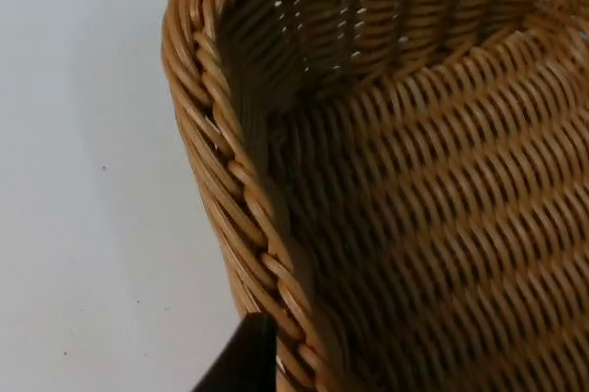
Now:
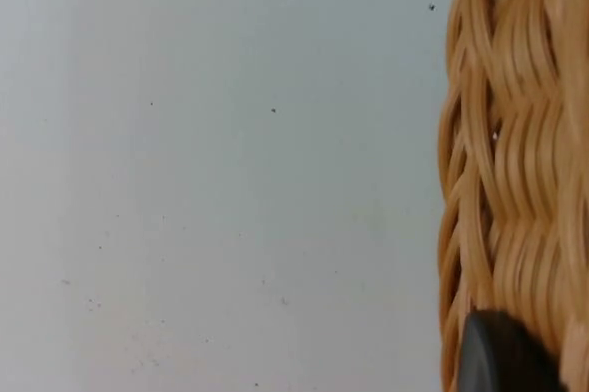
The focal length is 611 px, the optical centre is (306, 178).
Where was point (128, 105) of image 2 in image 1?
[79, 176]
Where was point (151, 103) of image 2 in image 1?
[106, 169]
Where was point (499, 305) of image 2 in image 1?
moved
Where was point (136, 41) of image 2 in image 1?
[79, 102]
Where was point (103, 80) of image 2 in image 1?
[46, 152]
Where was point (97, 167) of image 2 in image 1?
[50, 254]
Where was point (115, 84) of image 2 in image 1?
[61, 154]
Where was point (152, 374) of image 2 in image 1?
out of view
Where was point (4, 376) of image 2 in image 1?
out of view
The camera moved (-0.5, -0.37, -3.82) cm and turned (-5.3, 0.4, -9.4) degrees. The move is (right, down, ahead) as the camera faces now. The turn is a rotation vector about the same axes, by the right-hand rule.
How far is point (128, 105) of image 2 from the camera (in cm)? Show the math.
In image 1: (79, 176)
Lens distortion: small
Corrected for the turn = (79, 176) rotated by (5.3, -0.4, 9.4) degrees = (81, 82)
Shift in x = 81 - 128 = -47 px
Pixels from centre = 81 - 306 = -225 px
Depth = (focal length * move right - pixels from centre * move ahead) / shift = (611 * (-0.5) - (-225) * (-3.82)) / (-47) = (-305.5 - 859.5) / (-47) = -1165 / (-47) = 24.8 cm
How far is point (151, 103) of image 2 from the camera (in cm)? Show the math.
In image 1: (106, 169)
Lens distortion: small
Corrected for the turn = (106, 169) rotated by (5.3, -0.4, 9.4) degrees = (108, 79)
Shift in x = 108 - 151 = -43 px
Pixels from centre = 108 - 306 = -198 px
Depth = (focal length * move right - pixels from centre * move ahead) / shift = (611 * (-0.5) - (-198) * (-3.82)) / (-43) = (-305.5 - 756.36) / (-43) = -1061.86 / (-43) = 24.7 cm
